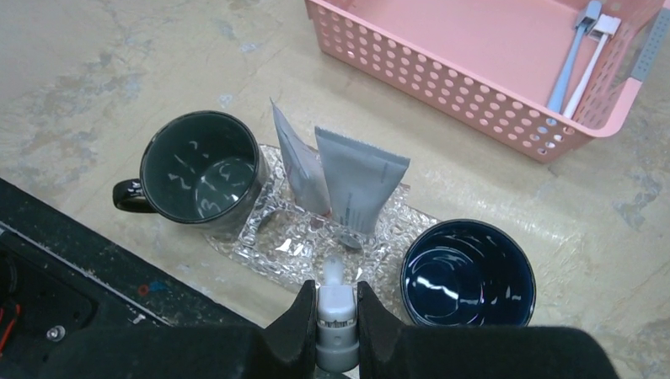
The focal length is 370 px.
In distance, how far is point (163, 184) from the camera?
0.295 meters

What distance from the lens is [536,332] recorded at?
33 mm

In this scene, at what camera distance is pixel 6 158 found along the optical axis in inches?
15.46

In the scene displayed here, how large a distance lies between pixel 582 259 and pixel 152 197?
1.206 ft

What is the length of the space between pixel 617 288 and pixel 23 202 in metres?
0.580

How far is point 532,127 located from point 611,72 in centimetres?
10.0

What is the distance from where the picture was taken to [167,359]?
3.2 cm

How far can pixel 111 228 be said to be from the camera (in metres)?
0.362

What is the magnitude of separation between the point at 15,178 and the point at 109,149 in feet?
0.326

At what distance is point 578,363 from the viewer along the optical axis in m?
0.031

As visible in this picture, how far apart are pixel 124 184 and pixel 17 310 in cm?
17.8

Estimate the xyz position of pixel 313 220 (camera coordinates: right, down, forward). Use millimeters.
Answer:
(-15, 22, 262)

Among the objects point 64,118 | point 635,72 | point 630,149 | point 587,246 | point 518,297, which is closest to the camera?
point 518,297

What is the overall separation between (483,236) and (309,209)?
125mm

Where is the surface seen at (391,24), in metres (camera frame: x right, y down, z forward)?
(0.063, -0.186, 0.411)

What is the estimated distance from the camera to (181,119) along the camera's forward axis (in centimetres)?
28.8

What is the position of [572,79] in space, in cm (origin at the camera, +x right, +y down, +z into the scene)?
(24.7, -11.5, 37.3)

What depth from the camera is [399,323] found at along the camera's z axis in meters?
0.092

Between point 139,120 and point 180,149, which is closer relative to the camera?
point 180,149

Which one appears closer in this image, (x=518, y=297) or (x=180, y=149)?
(x=518, y=297)

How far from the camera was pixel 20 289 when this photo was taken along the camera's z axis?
0.338 metres

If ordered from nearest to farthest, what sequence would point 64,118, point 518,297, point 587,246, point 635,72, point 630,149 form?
point 518,297
point 635,72
point 587,246
point 630,149
point 64,118

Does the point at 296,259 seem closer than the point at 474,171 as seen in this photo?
Yes
